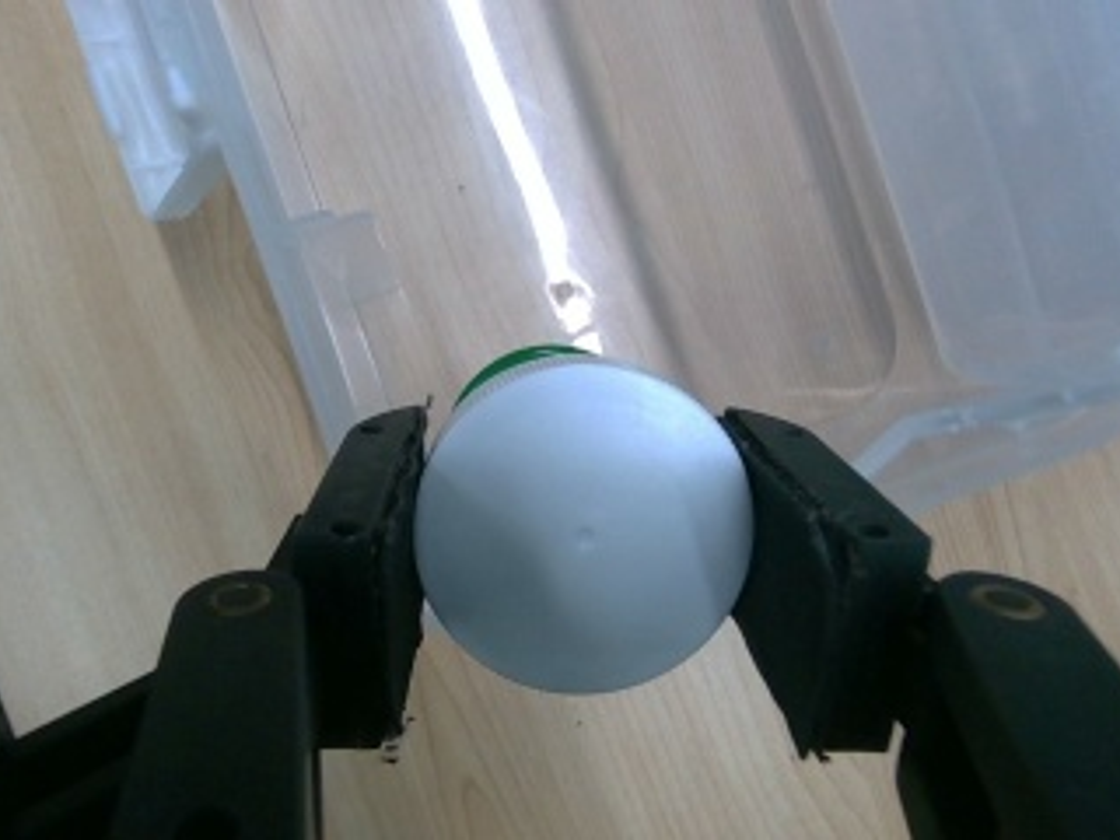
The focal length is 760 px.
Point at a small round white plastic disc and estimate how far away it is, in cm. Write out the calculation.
Location: (582, 516)
Edges: (418, 526), (750, 526)
Span in pixels = 750 - 418 = 332 px
Actual span ~ 3.8 cm
Distance = focal length * actual span / span in pixels = 760 * 3.8 / 332 = 8.7 cm
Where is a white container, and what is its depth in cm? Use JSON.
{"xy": [876, 211], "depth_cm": 26.4}
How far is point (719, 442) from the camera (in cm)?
8.6
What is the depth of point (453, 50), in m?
0.253
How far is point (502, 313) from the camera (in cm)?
25.5
